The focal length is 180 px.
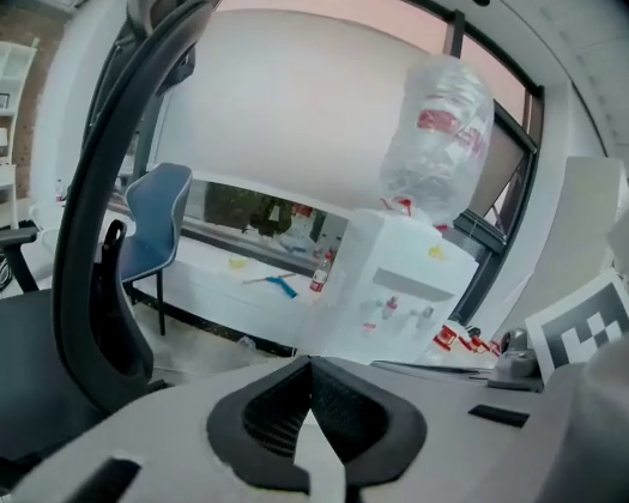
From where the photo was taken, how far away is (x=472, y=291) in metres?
1.181

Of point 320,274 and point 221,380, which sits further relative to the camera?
point 320,274

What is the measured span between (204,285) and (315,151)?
92.2cm

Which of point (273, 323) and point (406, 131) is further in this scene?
point (273, 323)

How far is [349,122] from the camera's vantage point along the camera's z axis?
35.45 inches

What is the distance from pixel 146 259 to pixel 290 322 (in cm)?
71.3

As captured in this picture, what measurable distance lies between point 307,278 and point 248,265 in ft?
1.122

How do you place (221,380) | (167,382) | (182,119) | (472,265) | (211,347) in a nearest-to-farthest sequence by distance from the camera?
(221,380), (472,265), (167,382), (211,347), (182,119)

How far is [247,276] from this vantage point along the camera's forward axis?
0.826 m

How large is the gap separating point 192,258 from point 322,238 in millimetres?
806

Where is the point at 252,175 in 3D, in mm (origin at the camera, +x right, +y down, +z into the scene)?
(-363, -454, 1000)

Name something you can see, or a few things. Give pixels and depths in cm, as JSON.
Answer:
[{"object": "dispenser", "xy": [404, 295], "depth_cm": 39.9}]

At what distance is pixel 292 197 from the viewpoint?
1027mm

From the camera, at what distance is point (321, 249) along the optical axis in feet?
4.115

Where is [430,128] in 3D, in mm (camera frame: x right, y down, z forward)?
(268, -288, 339)

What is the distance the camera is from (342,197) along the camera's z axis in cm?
102.7

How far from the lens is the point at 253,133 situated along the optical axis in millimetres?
925

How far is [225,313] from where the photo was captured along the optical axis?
82.3 centimetres
